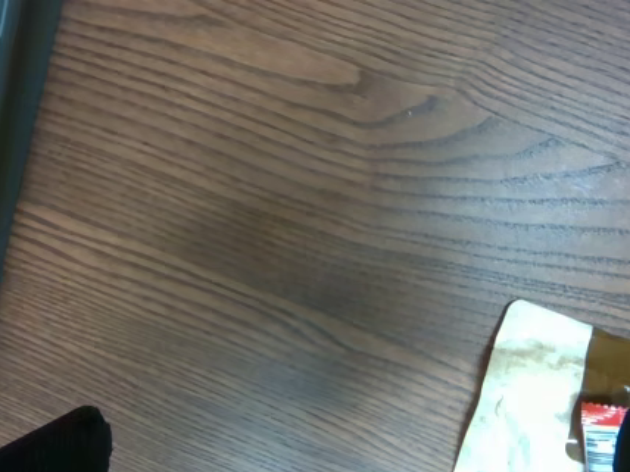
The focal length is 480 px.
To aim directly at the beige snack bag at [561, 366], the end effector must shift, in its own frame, down.
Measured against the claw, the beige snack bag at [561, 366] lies right.
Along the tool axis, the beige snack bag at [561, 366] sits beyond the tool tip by 4.9 inches.
